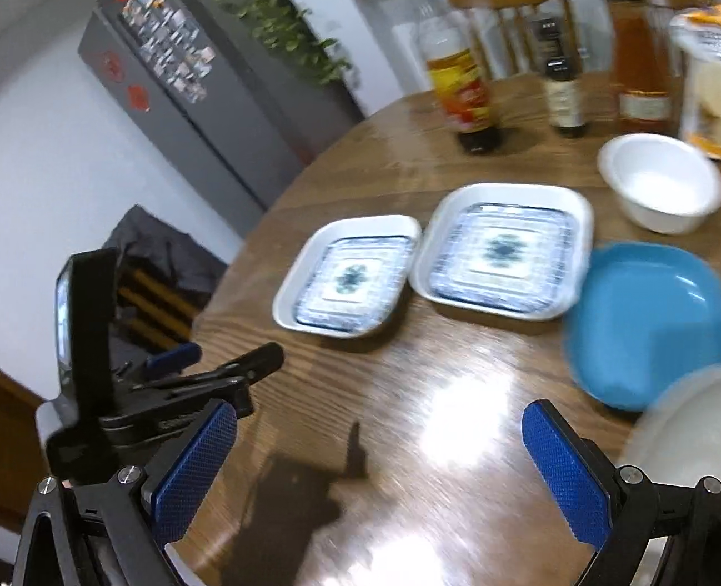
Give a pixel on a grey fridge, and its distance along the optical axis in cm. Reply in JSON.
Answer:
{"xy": [183, 99], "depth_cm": 109.7}

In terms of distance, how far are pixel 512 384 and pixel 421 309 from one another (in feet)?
0.353

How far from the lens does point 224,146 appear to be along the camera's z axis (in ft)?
4.223

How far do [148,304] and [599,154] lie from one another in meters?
1.081

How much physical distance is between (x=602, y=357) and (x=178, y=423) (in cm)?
26.0

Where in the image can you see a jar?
[640, 73]

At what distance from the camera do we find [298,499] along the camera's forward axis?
0.799 ft

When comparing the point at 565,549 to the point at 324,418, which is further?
the point at 324,418

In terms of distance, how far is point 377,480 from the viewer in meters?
0.226

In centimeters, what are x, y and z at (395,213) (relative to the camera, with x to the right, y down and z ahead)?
(4.1, -9.5, 39.7)

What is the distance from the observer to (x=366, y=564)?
0.615 ft

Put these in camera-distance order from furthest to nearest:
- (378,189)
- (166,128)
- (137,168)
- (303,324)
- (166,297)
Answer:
(137,168)
(166,128)
(166,297)
(378,189)
(303,324)

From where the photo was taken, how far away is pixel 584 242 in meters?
0.247

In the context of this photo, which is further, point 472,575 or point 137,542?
point 472,575

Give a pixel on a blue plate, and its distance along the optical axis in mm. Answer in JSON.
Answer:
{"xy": [651, 322], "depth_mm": 181}

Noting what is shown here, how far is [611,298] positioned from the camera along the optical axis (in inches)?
8.14

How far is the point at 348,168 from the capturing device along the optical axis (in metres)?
0.527

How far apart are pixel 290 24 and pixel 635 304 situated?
139.4 cm

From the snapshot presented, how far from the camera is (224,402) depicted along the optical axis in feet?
0.341

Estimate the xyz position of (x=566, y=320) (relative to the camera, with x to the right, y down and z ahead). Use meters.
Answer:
(0.156, 0.020, 0.225)
